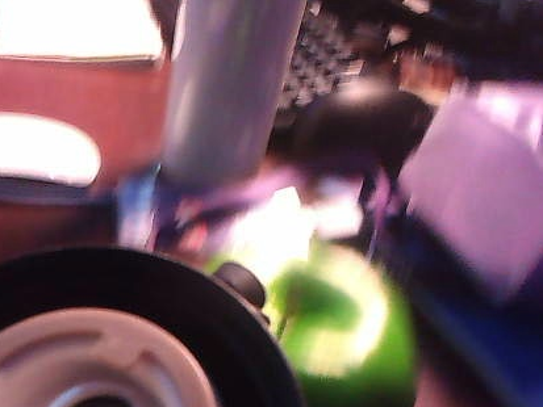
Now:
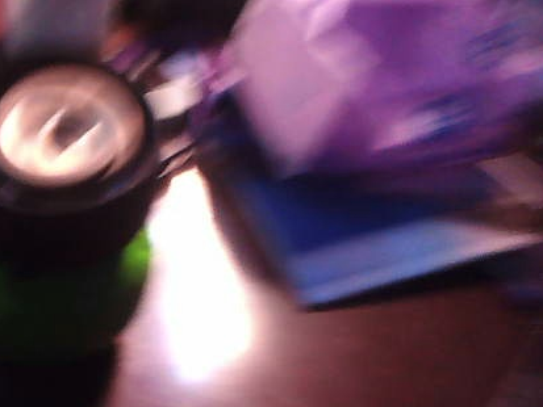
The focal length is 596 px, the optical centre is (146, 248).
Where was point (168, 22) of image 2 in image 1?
[323, 149]
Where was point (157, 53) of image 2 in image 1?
[310, 177]
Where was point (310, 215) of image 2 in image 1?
[526, 349]
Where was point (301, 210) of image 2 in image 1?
[514, 342]
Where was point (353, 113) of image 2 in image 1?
out of view
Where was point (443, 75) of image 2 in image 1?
out of view
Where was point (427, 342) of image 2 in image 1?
out of view
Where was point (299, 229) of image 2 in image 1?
[517, 363]
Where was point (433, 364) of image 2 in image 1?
out of view
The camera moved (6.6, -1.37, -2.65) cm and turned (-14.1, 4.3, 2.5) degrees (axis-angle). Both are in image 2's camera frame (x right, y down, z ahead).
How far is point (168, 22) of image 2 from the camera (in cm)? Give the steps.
Same point in image 1: (323, 149)
Lens distortion: small
With the camera's turn undone = (323, 149) rotated by (14.1, -4.3, -2.5) degrees = (279, -15)
Parallax in x = 279 - 168 = 111 px
Pixels from centre = 279 - 146 = 133 px
Depth = (focal length * move right - pixels from centre * move ahead) / parallax = (596 * 6.6 - 133 * (-2.65)) / 111 = (3933.6 - (-352.45)) / 111 = 4286.05 / 111 = 38.6 cm
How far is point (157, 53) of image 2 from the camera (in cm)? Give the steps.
Same point in image 1: (310, 177)
Lens distortion: small
With the camera's turn undone = (310, 177) rotated by (14.1, -4.3, -2.5) degrees = (265, 17)
Parallax in x = 265 - 157 = 108 px
Pixels from centre = 265 - 146 = 119 px
Depth = (focal length * move right - pixels from centre * move ahead) / parallax = (596 * 6.6 - 119 * (-2.65)) / 108 = (3933.6 - (-315.35)) / 108 = 4248.95 / 108 = 39.3 cm
